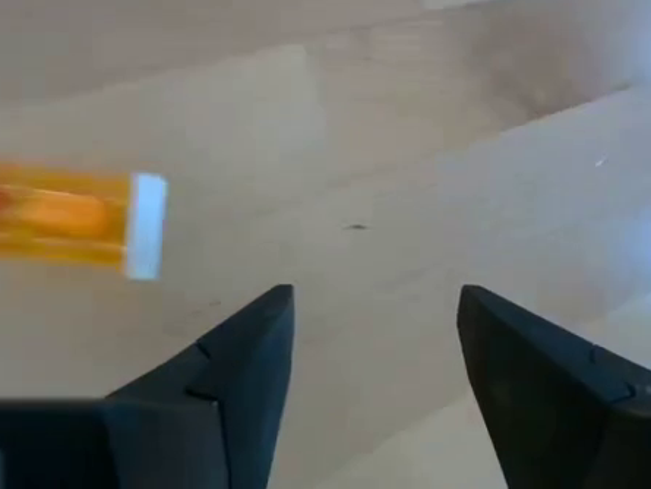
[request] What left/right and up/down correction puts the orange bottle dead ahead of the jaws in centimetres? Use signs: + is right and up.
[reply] -8.6, 2.0
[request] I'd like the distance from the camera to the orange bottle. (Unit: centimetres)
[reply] 10.9
